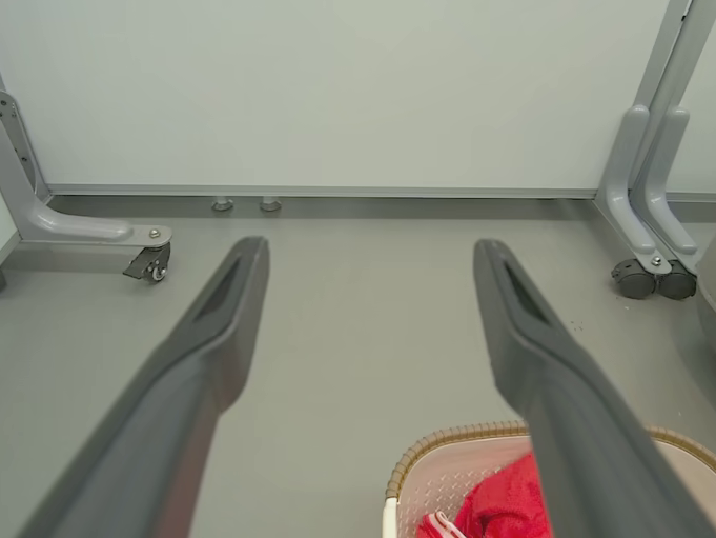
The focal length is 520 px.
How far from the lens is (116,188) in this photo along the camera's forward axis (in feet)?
2.72

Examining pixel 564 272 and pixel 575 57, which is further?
pixel 564 272

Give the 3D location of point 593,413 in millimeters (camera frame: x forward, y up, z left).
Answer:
(72, -20, -32)

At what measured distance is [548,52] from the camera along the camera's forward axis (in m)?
0.72

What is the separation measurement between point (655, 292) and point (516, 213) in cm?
26.3

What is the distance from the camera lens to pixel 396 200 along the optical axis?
968mm

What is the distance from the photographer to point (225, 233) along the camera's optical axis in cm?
87.1

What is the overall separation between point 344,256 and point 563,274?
0.35 metres

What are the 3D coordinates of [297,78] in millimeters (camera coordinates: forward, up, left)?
(727, 277, 87)

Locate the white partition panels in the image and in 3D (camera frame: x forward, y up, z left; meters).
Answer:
[333, 23], at (0.680, 0.336, 0.032)

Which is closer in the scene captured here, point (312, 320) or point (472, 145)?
point (312, 320)

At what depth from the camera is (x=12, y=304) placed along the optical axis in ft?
2.41

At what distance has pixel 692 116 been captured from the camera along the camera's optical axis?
2.636 feet

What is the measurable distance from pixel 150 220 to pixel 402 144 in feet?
1.49

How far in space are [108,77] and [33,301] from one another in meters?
0.34

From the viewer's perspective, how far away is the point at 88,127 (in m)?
0.76

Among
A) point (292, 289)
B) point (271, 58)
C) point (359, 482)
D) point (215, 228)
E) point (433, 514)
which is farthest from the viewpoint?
point (215, 228)

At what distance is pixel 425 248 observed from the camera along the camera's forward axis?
865 mm
